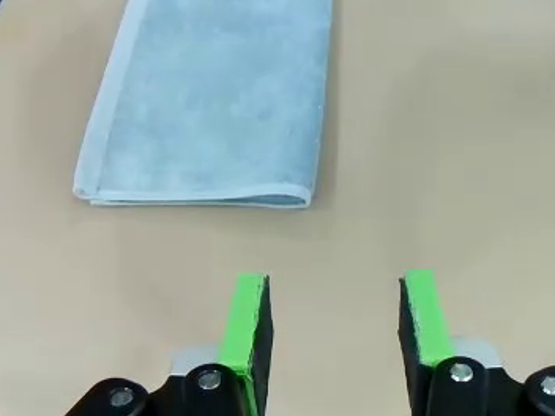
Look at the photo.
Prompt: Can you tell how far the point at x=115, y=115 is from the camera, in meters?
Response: 0.43

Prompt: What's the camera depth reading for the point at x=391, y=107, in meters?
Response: 0.41

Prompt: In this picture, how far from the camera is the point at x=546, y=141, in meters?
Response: 0.39

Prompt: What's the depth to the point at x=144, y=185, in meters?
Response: 0.41

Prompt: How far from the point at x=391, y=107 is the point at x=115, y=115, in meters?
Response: 0.21

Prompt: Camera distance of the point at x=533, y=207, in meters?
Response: 0.37

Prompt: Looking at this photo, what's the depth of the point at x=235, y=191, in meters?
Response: 0.39

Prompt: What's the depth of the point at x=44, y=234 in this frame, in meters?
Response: 0.40

